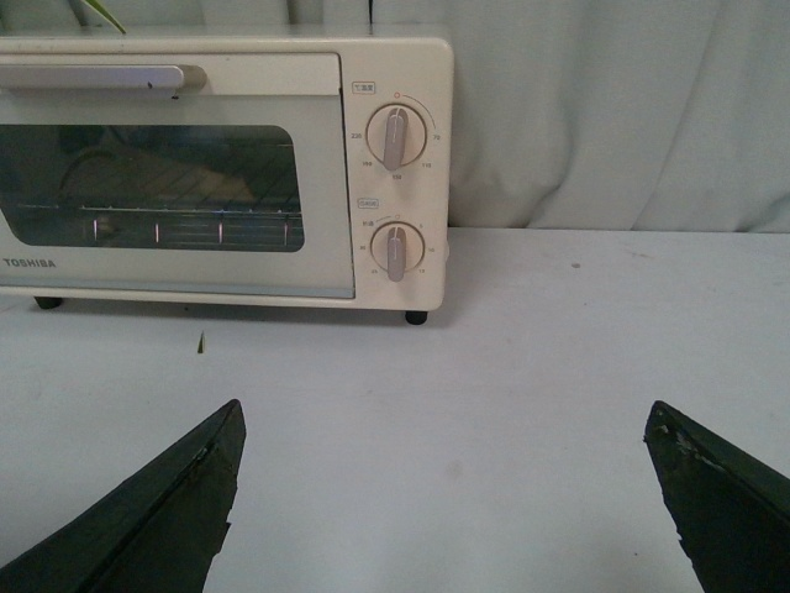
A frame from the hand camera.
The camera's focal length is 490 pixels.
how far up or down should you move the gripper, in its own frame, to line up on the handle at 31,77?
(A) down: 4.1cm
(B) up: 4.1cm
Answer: (B) up: 4.1cm
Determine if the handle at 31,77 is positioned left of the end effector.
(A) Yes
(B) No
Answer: (A) Yes
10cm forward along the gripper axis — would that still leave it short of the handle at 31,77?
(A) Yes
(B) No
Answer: (A) Yes
